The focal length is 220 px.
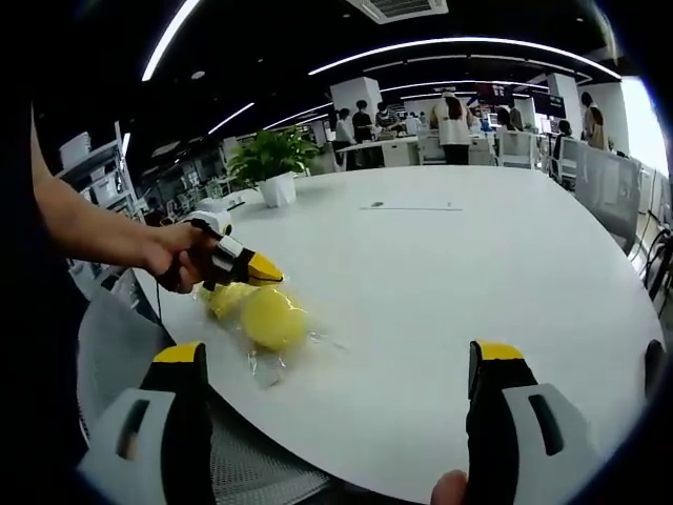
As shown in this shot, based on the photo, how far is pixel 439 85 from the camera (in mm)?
4978

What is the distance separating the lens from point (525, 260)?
275mm

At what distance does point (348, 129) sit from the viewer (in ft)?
12.426

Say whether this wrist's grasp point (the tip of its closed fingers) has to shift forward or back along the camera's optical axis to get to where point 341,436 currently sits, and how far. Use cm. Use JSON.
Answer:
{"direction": "forward", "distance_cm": 2.1}

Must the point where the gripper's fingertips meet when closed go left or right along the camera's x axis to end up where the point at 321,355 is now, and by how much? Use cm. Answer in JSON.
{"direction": "left", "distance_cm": 3.1}

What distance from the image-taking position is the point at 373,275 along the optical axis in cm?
35.7

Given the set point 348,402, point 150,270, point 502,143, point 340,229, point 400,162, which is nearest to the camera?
point 348,402

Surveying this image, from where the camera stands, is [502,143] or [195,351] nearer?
[195,351]

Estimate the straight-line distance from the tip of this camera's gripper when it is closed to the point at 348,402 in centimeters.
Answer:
11.1

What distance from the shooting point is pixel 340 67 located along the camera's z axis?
3.827 m

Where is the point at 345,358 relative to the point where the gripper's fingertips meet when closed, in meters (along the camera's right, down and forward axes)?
(-0.003, 0.070, 0.103)

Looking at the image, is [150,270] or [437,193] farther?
[437,193]

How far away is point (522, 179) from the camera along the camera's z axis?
0.613m

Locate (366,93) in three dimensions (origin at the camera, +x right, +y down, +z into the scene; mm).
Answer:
(730, -3968, 4630)

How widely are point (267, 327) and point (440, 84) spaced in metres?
7.669

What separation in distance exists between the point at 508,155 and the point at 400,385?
2696 millimetres

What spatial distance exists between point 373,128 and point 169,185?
17.438ft

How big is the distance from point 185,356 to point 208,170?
677.1cm

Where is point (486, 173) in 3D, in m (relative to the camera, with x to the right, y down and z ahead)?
(0.629, -0.319, 0.747)

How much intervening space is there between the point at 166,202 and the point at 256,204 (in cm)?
546.2

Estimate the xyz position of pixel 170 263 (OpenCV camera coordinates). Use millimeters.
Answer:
(-228, 21, 240)

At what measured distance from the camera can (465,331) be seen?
21.5 centimetres

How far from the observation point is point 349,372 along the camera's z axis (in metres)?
0.212

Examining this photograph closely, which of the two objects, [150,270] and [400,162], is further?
[400,162]

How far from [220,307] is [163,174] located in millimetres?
6359

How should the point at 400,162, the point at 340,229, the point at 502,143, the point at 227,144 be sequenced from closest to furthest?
the point at 340,229 → the point at 502,143 → the point at 400,162 → the point at 227,144

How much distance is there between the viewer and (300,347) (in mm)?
257
